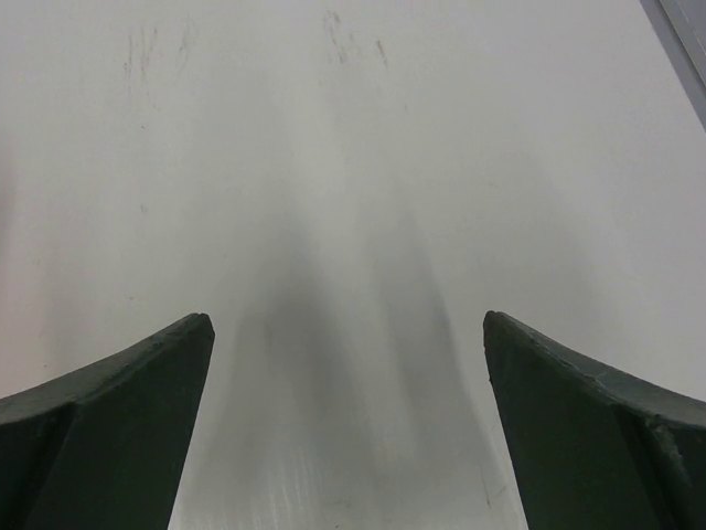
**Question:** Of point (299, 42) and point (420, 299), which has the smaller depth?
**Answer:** point (420, 299)

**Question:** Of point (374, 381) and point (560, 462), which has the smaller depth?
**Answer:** point (560, 462)

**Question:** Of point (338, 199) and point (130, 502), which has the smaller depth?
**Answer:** point (130, 502)

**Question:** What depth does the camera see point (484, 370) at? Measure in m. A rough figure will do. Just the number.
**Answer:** 0.18

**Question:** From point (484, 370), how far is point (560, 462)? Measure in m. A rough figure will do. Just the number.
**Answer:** 0.09

